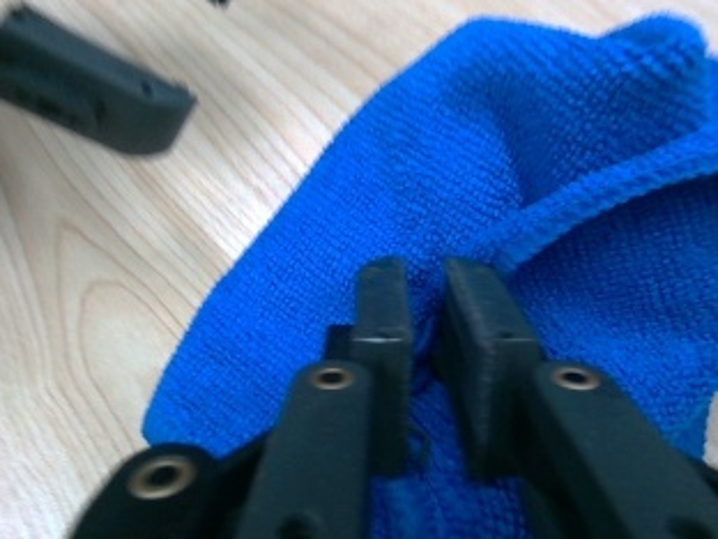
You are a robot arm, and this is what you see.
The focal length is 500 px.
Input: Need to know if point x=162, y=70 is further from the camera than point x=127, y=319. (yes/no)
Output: Yes
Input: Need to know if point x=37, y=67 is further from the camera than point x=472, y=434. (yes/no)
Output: Yes
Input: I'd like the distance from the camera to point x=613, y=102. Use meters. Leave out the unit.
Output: 0.085
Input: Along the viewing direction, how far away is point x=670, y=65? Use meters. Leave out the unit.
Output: 0.079
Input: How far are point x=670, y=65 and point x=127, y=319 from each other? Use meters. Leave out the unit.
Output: 0.143
